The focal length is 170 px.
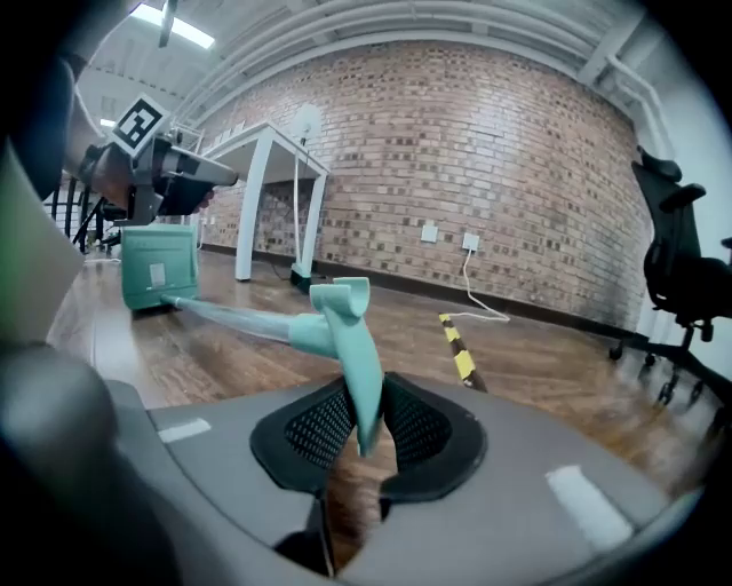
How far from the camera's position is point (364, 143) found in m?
1.004

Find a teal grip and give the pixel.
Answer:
[342,333]

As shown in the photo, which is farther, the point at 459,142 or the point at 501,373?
the point at 459,142

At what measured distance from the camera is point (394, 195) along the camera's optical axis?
101.0 centimetres

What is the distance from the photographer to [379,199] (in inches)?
40.95

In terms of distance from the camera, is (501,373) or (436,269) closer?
(501,373)

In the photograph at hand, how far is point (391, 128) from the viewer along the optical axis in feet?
3.068

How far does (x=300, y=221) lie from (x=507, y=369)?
1.422 m

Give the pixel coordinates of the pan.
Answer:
(157,264)

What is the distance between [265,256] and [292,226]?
0.374 m

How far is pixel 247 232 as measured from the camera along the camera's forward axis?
662 millimetres

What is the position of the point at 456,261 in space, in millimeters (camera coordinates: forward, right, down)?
(966, 522, -155)

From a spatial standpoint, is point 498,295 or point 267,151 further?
point 498,295

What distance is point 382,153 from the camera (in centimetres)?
98.4

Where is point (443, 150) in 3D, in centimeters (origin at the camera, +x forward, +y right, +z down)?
(87.7, 46.5, -86.8)

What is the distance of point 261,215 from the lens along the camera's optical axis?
132.1cm

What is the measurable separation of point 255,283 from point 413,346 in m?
0.715

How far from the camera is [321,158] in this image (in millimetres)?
1103

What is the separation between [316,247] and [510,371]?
1.247 m
